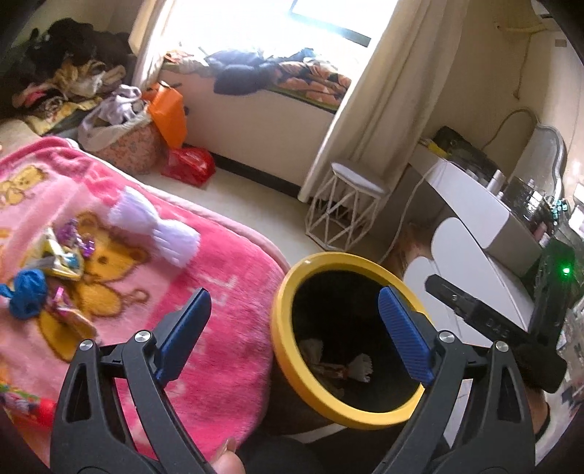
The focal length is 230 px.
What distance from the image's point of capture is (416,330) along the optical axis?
3.01 inches

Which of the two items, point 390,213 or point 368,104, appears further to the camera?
point 390,213

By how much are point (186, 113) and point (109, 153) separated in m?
0.66

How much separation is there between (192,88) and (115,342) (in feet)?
5.46

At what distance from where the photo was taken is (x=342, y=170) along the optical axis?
107.4cm

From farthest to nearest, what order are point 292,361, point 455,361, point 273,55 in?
point 273,55 > point 292,361 > point 455,361

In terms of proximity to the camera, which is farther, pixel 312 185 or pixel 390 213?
pixel 390 213

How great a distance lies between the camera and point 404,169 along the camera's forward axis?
1232mm

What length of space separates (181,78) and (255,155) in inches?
33.72

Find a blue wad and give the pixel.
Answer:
(27,294)

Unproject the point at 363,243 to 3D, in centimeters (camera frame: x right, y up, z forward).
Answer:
(47.5, -7.2, 144.8)

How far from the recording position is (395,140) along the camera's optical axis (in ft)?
3.78

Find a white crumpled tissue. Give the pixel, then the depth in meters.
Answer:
(161,228), 0.260 meters

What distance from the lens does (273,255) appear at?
37.2cm

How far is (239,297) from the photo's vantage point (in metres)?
0.27

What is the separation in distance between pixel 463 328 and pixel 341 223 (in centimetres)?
111.3

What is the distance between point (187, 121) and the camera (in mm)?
1386

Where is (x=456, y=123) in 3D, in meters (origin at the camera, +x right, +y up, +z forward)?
(1.052, 0.702, 1.028)

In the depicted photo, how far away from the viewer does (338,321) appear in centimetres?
41.5
